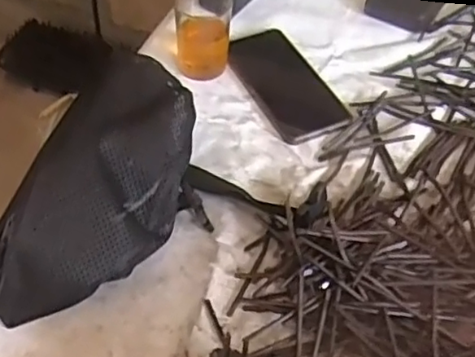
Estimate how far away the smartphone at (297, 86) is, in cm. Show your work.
Edge pixels: (249, 35), (323, 134)
Real size parallel to the image plane ≈ 13.2 cm
Size in the image = √((323 − 249)² + (134 − 35)²) = 124 px
Focal length ≈ 620 px
Depth = focal length × real size / size in the image = 620 × 13.2 / 124 = 66.0 cm
